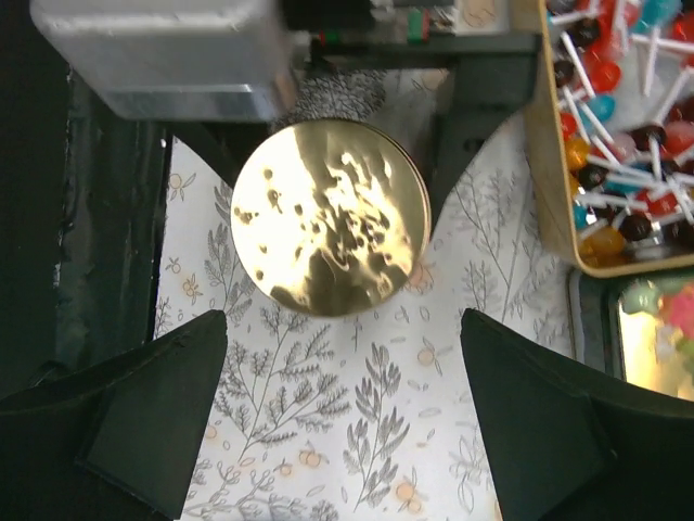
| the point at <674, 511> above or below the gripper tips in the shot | below |
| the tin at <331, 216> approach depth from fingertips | 43 mm |
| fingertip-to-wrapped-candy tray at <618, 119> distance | 174 mm |
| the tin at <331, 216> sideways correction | 5 mm left |
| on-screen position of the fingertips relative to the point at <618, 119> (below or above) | below |
